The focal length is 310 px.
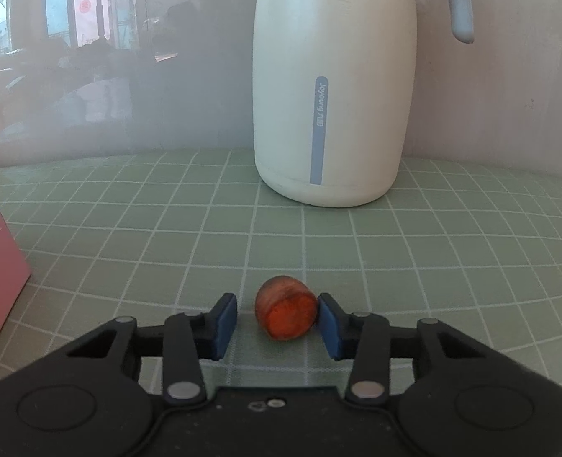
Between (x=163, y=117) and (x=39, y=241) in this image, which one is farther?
(x=163, y=117)

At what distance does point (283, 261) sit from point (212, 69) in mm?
231

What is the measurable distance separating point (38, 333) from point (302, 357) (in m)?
0.161

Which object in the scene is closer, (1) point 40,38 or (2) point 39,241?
(2) point 39,241

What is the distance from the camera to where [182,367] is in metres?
0.064

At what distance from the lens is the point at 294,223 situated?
0.757 ft

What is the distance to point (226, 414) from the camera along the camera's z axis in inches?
1.96

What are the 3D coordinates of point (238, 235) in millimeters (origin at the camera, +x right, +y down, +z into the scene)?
(-30, 5, 220)

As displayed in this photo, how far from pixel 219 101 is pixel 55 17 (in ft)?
0.859

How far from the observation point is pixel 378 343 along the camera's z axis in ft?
0.251

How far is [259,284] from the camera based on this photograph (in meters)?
0.185

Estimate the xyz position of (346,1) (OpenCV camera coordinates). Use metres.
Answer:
(0.042, -0.142, 0.155)

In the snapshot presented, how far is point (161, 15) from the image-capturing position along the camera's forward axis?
0.263 metres

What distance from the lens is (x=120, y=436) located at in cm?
3.9

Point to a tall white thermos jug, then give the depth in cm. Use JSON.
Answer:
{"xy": [334, 81], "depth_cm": 18.3}

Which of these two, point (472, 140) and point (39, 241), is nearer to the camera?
point (39, 241)

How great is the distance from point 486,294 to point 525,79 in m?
0.295

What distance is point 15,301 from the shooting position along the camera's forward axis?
157mm
